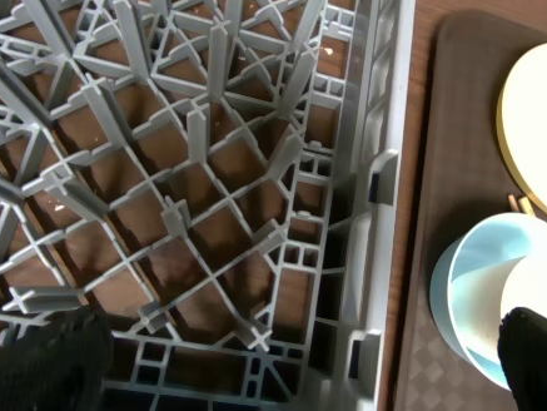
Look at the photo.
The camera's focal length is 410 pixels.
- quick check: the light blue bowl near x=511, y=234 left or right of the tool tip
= right
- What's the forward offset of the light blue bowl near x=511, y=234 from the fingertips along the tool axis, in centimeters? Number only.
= 19
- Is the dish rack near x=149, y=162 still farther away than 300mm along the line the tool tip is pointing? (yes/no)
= no
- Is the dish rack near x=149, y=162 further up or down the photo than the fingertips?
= up
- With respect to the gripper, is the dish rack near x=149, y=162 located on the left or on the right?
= left
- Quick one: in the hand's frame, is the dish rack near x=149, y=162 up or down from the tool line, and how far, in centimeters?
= 4 down
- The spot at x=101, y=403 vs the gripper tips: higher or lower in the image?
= lower
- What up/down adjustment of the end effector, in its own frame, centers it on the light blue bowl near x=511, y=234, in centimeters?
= 9 down
